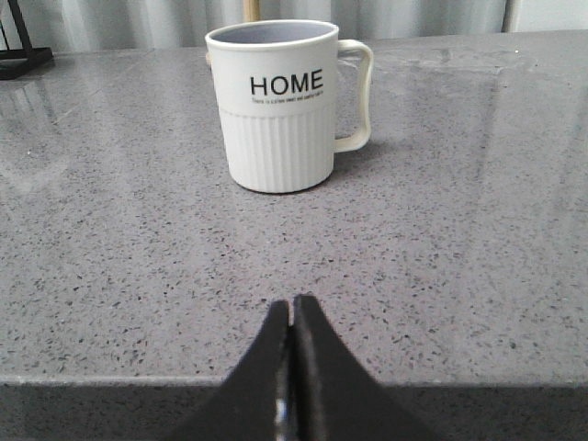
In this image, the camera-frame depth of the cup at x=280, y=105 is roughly 0.267 m.
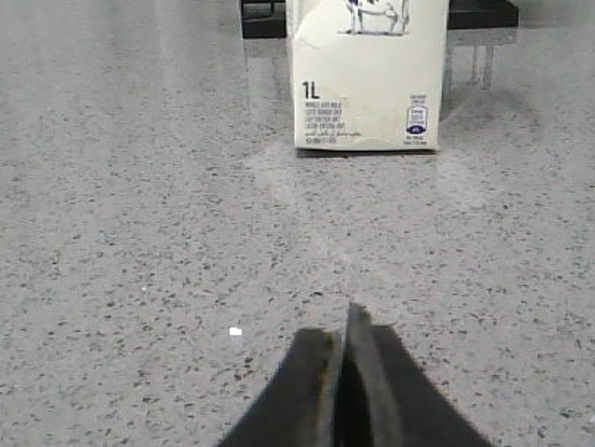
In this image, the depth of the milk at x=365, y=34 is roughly 0.329 m.
